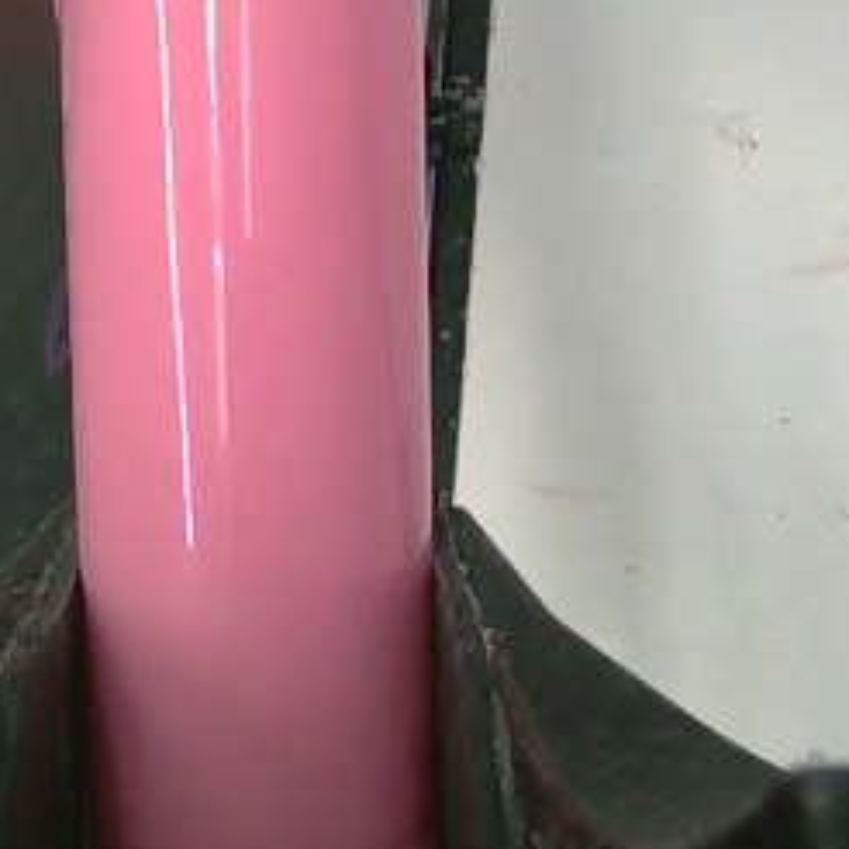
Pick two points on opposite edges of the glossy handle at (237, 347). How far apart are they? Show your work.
Physical size ≈ 3.2 cm
Edge pixels: (70, 350), (426, 345)
Apparent size = √((426 - 70)² + (350 - 345)²) = 356 px
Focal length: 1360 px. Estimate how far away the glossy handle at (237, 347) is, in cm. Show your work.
Depth = focal length × physical size / apparent size = 1360 × 3.2 / 356 = 12.2 cm
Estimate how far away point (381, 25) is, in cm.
11.9
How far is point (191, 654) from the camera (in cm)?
11.3
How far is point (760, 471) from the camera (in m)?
0.43
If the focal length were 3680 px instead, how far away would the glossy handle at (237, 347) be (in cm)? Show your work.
Depth = focal length × physical size / apparent size = 3680 × 3.2 / 356 = 33.1 cm
